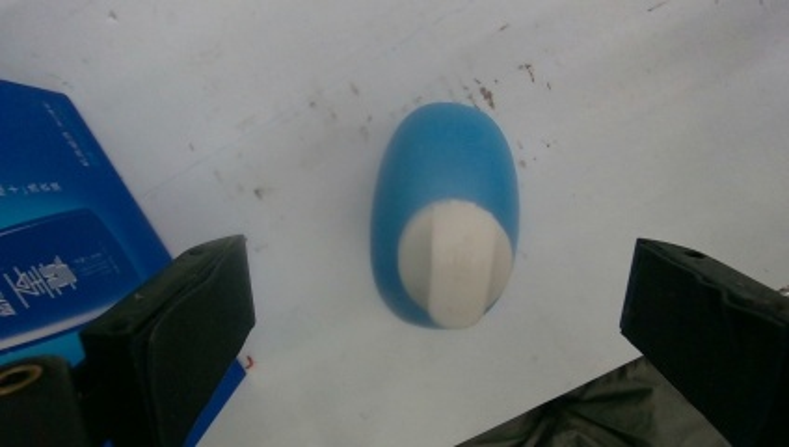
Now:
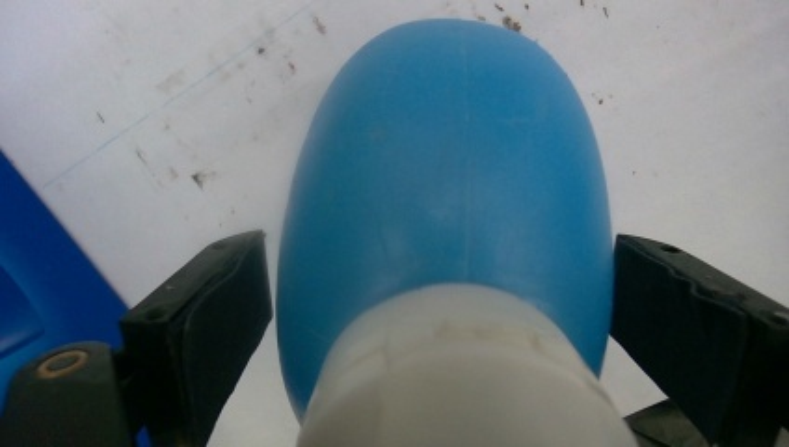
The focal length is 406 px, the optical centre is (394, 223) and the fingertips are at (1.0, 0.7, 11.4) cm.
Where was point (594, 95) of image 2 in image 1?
[543, 141]
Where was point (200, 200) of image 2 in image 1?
[258, 208]
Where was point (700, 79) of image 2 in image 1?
[616, 132]
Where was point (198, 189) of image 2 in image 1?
[257, 200]
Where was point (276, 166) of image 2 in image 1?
[317, 185]
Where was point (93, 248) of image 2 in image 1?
[172, 245]
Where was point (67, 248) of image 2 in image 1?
[155, 243]
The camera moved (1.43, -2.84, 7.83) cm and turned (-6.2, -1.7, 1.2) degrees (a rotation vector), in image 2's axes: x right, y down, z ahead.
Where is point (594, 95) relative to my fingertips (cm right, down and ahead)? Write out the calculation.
In image 1: (543, 141)
Lens distortion: small
With the camera's turn undone = (543, 141) rotated by (6.2, 1.7, -1.2) degrees = (559, 89)
Shift in x = 559 - 594 = -35 px
Pixels from centre = 559 - 394 = 165 px
Depth = (focal length · move right - pixels from centre · move ahead) / shift = (406 · 1.43 - 165 · 7.83) / (-35) = (580.58 - 1291.95) / (-35) = -711.37 / (-35) = 20.3 cm
Right of the camera = (x - centre x) · depth / focal length = (594 - 394) · 20.3 / 406 = 10.0 cm
Down from the camera = (y - centre y) · depth / focal length = (95 - 223) · 20.3 / 406 = -6.4 cm
From the fingertips = (right, down, depth) - fingertips = (10.0, -6.4, 20.3) - (1.0, 0.7, 11.4) = (9.0, -7.1, 8.9) cm
Would the fingertips close on that exact spot? no
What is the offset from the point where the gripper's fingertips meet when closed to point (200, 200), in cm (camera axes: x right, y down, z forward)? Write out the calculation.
In image 1: (258, 208)
Lens distortion: small
With the camera's turn undone = (258, 208) rotated by (6.2, 1.7, -1.2) degrees = (269, 167)
Shift in x = 269 - 200 = 69 px
Pixels from centre = 269 - 394 = -125 px
Depth = (focal length · move right - pixels from centre · move ahead) / shift = (406 · 1.43 - (-125) · 7.83) / 69 = (580.58 - (-978.75)) / 69 = 1559.33 / 69 = 22.6 cm
Right of the camera = (x - centre x) · depth / focal length = (200 - 394) · 22.6 / 406 = -10.8 cm
Down from the camera = (y - centre y) · depth / focal length = (200 - 223) · 22.6 / 406 = -1.3 cm
From the fingertips = (right, down, depth) - fingertips = (-10.8, -1.3, 22.6) - (1.0, 0.7, 11.4) = (-11.8, -2.0, 11.2) cm
Would the fingertips close on that exact spot? no
